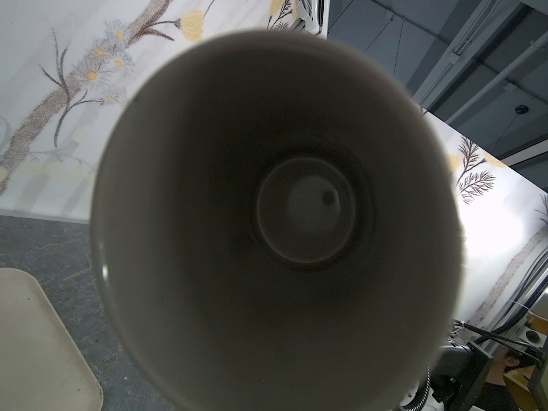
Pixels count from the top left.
From the viewpoint of this photo, the spot at pixel (247, 321) is ninety-two millimetres away.
Of the spot at pixel (35, 42) and the spot at pixel (131, 76), the camera is farther from the spot at pixel (131, 76).
The camera's distance to the spot at pixel (520, 109) comes out to two thousand six hundred nine millimetres.
From the viewpoint of this photo, the spot at pixel (173, 36) is five hundred fifty-five millimetres away.
The camera sees the spot at pixel (3, 128) at a depth of four hundred fifteen millimetres.
